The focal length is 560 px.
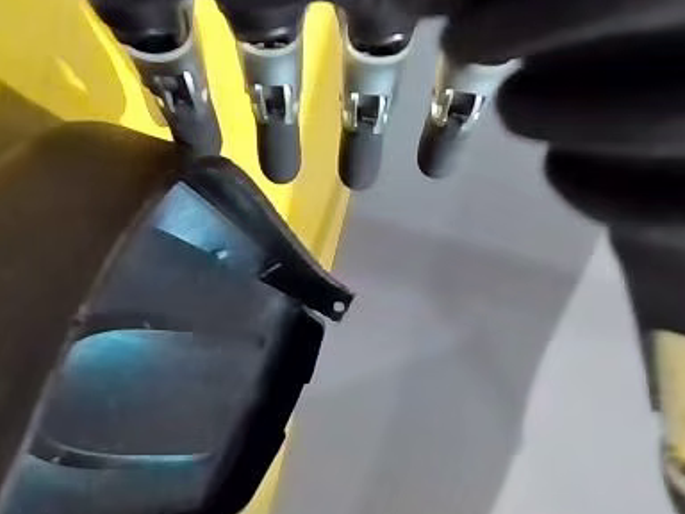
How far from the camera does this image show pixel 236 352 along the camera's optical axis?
278 millimetres

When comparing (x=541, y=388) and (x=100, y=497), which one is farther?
(x=541, y=388)

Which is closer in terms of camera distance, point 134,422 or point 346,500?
point 134,422

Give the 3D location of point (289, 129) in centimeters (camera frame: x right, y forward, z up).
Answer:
(-1.6, 17.2, 3.7)

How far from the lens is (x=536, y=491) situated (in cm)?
72.6

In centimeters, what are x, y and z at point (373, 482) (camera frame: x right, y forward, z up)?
(4.5, 75.5, -32.0)

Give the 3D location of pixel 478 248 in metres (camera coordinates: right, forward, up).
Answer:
(0.172, 0.719, 0.008)

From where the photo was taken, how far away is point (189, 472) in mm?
266

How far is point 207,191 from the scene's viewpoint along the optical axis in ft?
0.568

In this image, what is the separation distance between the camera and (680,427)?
3.36 inches

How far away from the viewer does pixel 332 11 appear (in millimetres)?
408

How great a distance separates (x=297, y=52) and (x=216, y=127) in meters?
0.031

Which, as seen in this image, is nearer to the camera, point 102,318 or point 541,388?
point 102,318

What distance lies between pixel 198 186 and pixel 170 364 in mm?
107

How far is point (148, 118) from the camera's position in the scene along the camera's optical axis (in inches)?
8.90

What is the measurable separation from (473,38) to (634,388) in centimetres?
75.4

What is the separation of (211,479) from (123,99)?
0.189 m

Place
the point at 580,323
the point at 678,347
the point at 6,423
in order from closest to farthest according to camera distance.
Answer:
the point at 678,347
the point at 6,423
the point at 580,323

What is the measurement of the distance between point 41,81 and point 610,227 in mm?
165

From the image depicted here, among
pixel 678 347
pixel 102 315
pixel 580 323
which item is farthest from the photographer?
pixel 580 323

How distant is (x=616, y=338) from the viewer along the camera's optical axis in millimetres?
703

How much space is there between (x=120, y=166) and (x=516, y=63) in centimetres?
10.4

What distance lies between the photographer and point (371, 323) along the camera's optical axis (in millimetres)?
743
